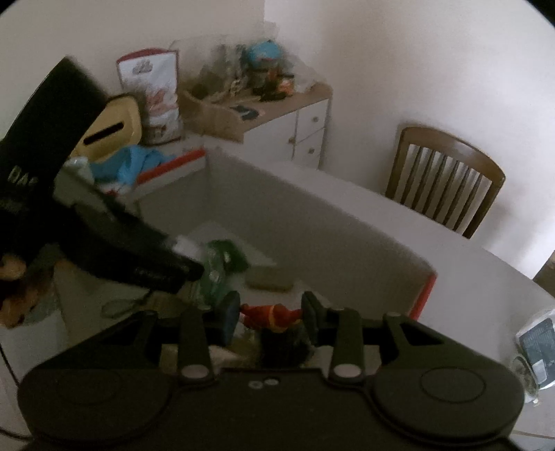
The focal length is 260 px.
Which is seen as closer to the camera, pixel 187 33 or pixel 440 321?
pixel 440 321

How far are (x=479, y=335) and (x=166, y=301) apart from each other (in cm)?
36.2

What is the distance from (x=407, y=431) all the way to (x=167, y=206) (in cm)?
29.6

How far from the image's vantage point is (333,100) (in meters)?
0.941

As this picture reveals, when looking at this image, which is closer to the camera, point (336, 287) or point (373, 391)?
point (373, 391)

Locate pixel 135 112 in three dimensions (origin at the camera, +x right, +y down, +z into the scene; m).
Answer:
(-0.288, -0.260, 0.444)

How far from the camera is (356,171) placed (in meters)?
1.076

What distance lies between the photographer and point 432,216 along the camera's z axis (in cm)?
91.2

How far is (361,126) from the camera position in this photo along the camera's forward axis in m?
0.945

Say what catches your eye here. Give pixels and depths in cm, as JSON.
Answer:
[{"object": "box", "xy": [312, 226], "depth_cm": 23.3}, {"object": "orange toy", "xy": [272, 317], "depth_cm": 13.7}]

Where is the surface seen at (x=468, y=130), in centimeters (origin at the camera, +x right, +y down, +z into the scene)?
(73.5, -39.7, 69.9)

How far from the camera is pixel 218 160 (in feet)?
0.924

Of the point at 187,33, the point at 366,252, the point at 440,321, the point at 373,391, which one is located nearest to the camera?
the point at 373,391

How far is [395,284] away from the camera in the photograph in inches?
7.55

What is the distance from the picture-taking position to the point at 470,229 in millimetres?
806

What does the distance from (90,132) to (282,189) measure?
41.6 centimetres

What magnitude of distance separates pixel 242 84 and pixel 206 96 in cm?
22.5

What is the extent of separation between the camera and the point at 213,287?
232 millimetres
